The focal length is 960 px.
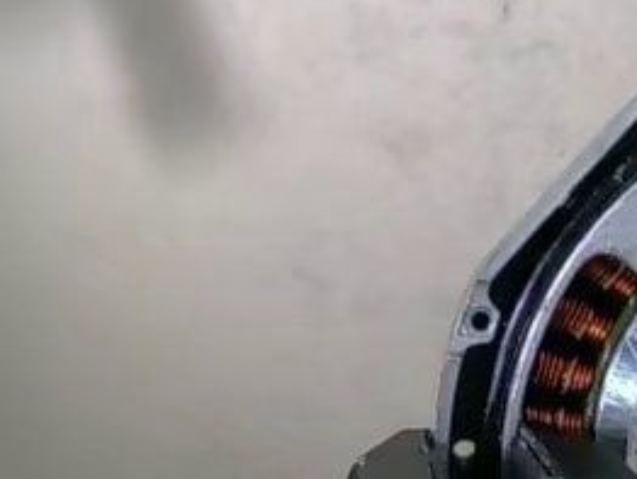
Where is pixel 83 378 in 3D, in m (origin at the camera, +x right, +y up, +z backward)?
(-0.038, -0.023, -0.157)

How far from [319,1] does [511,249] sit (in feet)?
0.253

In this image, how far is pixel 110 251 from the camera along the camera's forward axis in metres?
0.160

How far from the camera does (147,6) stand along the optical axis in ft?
0.546

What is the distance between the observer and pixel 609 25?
0.148 meters

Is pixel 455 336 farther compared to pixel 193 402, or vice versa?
pixel 193 402

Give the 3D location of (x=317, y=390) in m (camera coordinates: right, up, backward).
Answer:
(0.000, -0.023, -0.147)

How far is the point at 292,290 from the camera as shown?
0.497 feet

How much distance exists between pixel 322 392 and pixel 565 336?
5.9cm

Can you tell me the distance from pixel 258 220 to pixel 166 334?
2.4cm

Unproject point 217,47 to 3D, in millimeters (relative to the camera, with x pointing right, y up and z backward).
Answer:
(-16, 31, -162)

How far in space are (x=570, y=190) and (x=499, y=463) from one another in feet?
0.092

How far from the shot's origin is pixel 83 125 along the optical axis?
0.544ft

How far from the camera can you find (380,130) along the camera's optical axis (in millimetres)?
153

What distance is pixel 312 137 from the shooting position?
155 mm

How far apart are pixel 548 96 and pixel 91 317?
0.081 m

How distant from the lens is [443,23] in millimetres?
154

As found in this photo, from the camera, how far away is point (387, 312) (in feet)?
0.483
